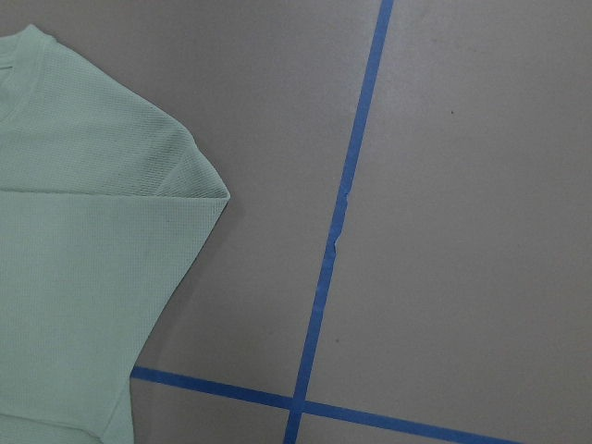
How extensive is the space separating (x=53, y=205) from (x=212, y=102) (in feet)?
0.500

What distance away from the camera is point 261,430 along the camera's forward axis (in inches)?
13.41

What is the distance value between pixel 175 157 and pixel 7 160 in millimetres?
135

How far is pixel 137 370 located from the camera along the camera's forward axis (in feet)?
1.110

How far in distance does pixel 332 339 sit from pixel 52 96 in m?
0.303

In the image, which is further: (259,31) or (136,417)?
(259,31)

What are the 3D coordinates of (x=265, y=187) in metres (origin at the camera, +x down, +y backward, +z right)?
(-0.028, -0.354, -0.027)

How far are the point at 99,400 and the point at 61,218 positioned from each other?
0.145 m

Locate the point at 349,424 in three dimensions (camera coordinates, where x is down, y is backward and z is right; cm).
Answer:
(16.4, -34.4, 4.2)

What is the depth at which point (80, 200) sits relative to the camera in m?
0.343

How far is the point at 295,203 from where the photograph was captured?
1.162 ft

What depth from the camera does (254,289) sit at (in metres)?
0.348

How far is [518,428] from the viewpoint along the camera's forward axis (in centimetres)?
35.0

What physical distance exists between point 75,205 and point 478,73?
0.354 meters

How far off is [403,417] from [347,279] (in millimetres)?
120

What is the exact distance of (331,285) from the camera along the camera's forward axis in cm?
35.1

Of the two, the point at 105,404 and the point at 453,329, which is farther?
the point at 453,329

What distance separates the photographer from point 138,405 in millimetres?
337

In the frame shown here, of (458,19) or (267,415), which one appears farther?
(458,19)

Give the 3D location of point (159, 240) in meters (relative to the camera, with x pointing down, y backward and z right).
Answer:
(0.016, -0.342, -0.110)

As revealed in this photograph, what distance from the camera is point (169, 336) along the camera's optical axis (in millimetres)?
342
